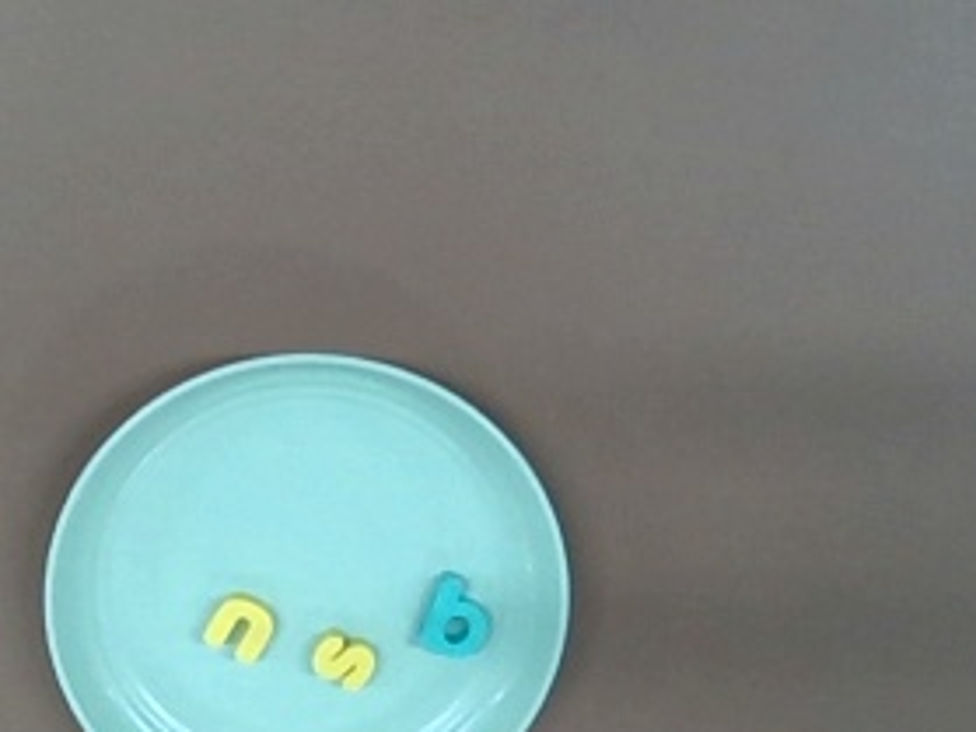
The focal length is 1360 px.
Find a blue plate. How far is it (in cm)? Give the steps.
Position in the image: (309, 565)
Endpoints: (47, 597), (568, 597)
Size in the image = 568 - 47 = 521 px
Physical size ≈ 19.7 cm
Distance from the camera = focal length × physical size / size in the image = 1360 × 19.7 / 521 = 51.4 cm
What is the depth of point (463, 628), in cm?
53.1
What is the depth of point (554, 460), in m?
0.52
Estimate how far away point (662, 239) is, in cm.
49.5
